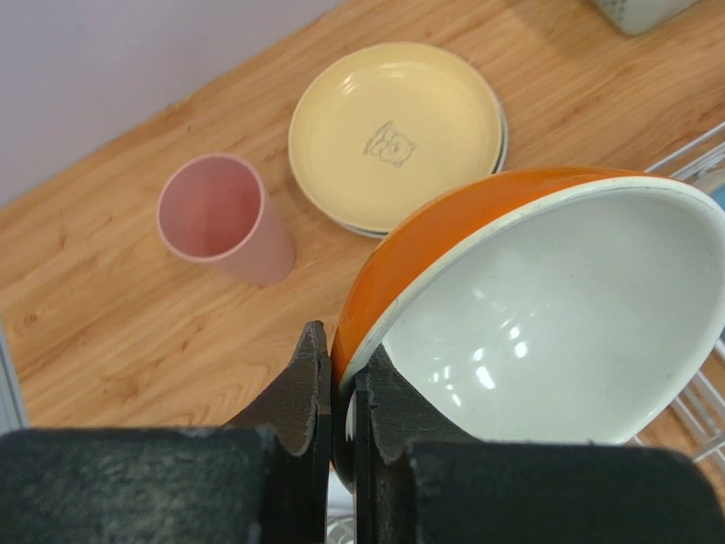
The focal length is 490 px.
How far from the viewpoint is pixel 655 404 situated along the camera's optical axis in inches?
6.27

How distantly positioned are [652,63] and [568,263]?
0.434m

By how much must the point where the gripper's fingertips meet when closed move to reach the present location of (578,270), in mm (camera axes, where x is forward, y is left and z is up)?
(12, -75, 21)

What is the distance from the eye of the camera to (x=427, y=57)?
1.592 feet

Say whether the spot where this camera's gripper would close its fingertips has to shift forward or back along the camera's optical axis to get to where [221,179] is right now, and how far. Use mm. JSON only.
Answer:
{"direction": "forward", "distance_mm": 252}

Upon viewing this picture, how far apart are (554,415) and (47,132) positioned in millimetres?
557

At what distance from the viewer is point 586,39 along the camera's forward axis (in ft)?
1.637

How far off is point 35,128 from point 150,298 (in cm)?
21.4

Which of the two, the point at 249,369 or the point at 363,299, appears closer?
the point at 363,299

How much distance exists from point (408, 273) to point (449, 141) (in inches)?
15.79

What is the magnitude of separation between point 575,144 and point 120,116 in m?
0.479

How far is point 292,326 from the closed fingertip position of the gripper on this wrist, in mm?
322

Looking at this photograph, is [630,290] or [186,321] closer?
[630,290]

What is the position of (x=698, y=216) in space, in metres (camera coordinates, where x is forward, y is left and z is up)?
(0.123, -0.083, 0.014)

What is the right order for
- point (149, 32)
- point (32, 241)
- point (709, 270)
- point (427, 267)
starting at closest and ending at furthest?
point (427, 267), point (709, 270), point (149, 32), point (32, 241)

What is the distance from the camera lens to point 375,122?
0.493 meters

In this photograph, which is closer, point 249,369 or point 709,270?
point 709,270

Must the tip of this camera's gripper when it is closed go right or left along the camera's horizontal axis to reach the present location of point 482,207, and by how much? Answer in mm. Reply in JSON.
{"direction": "right", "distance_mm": 31}

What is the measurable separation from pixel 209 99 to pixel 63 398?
13.93 inches

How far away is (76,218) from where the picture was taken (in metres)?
0.535

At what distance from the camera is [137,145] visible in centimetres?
54.9

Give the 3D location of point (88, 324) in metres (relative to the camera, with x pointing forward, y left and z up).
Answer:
(0.497, 0.284, -0.054)

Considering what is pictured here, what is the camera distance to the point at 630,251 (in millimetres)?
149

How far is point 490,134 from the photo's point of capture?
0.462 metres

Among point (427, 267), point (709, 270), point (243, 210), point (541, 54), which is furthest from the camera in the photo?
point (541, 54)

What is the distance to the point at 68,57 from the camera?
450 mm

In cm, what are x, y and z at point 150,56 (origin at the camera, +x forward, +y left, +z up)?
(49.4, 21.7, 22.0)
